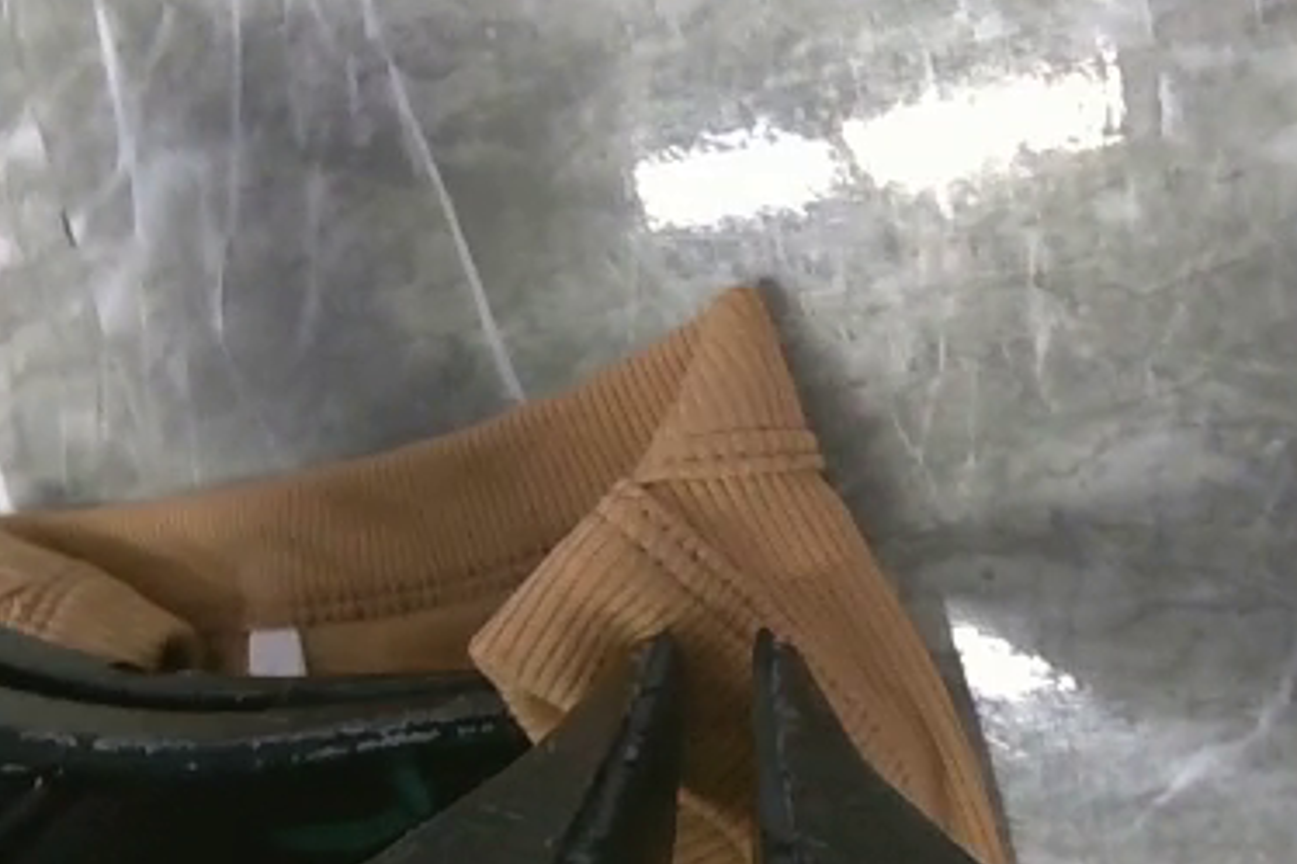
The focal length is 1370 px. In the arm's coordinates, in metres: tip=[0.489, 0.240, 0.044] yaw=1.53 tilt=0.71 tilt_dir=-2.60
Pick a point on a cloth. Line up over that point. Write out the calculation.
Cloth: pixel (650, 501)
Going straight down, the gripper lands at: (714, 670)
Offset right in the image ≈ -0.010 m
Offset up in the image ≈ 0.018 m
Image right, in the arm's axes = (cos(yaw), sin(yaw)) = (cos(1.53), sin(1.53)) = (0.041, 0.999)
Image up, in the arm's axes = (-sin(yaw), cos(yaw)) = (-0.999, 0.041)
Move = offset right × image right + offset up × image up = -0.010 × (0.041, 0.999) + 0.018 × (-0.999, 0.041) = (-0.018, -0.009) m
New position = tip + move = (0.489, 0.240) + (-0.018, -0.009) = (0.471, 0.231) m
Distance to move = √((-0.018)² + (-0.009)²) = 0.02012 m
Lined up before the move (within 0.02 m)? 0.02012 ≥ 0.02, so no
